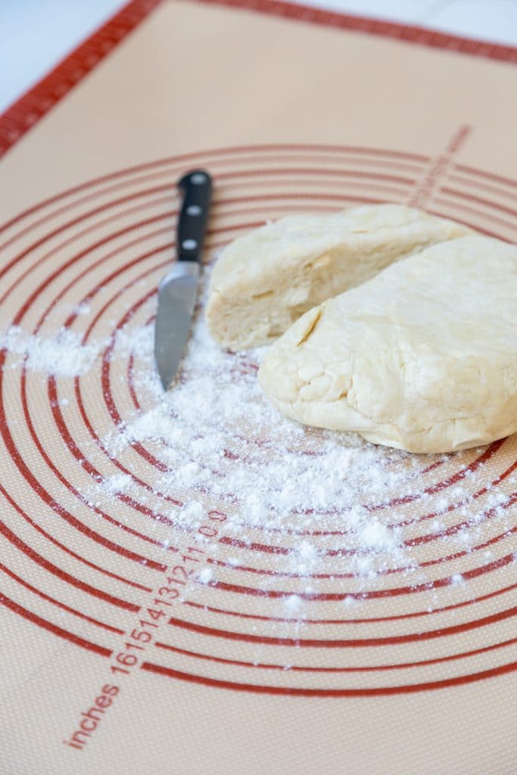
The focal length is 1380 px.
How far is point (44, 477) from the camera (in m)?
0.827
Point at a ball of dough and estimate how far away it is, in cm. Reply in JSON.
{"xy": [309, 265], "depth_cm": 90.2}
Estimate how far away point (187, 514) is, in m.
0.806
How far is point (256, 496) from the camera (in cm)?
81.7
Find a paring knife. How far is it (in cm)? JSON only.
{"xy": [182, 277], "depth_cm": 94.9}
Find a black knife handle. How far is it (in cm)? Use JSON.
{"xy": [193, 214], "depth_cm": 99.6}
